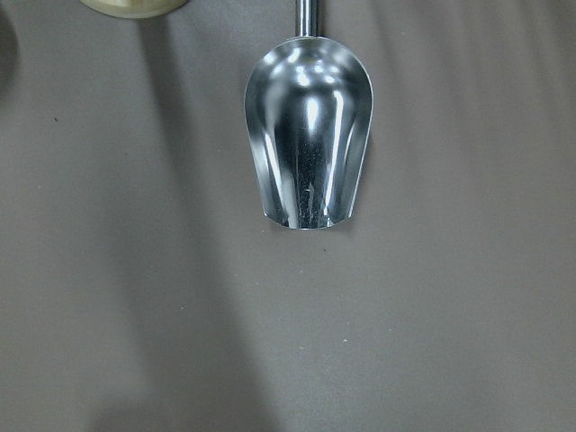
[request] Please report the distance between the lens and the metal scoop. (Unit: inches) Number only.
[reply] 12.4
[request] How far away does the point at x=563, y=330 sit from the point where this was shot in inches? Number only.
[reply] 14.1
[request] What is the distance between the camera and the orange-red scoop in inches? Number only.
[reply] Not in the image
[request] Does the gap between the lens and the point at x=436, y=95 exceed 20 in?
[reply] No
